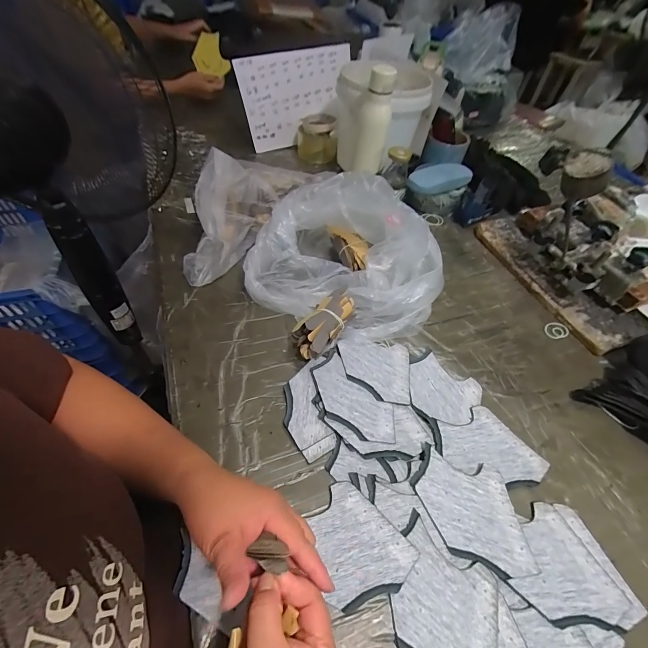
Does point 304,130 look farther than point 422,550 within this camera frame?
Yes

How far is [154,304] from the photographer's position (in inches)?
28.43

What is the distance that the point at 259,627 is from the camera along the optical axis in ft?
0.70

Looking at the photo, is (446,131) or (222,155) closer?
(222,155)

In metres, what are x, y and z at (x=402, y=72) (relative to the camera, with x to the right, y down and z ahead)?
(0.184, -0.590, 0.748)

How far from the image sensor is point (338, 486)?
1.192 feet

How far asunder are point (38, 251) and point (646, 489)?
5.463 feet

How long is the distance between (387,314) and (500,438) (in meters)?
0.23

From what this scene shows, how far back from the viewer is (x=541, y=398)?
0.46 m

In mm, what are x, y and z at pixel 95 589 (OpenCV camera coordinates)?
(-143, 166, 200)

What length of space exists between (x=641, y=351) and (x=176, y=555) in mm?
673

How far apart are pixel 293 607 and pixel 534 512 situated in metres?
0.29

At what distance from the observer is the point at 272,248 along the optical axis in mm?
501

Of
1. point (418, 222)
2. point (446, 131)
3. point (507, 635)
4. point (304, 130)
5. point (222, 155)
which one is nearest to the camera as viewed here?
point (507, 635)

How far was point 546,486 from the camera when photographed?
38.8cm

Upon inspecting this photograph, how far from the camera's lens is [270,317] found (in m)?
0.51

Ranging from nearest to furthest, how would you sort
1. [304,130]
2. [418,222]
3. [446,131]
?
[418,222] → [446,131] → [304,130]

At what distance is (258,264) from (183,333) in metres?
0.16

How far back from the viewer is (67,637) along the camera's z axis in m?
0.18

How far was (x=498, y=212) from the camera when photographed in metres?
0.74

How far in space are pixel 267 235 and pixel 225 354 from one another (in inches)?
7.72

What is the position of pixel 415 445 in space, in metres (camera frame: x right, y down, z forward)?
(0.114, 0.150, 0.396)

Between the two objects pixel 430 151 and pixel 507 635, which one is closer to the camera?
pixel 507 635
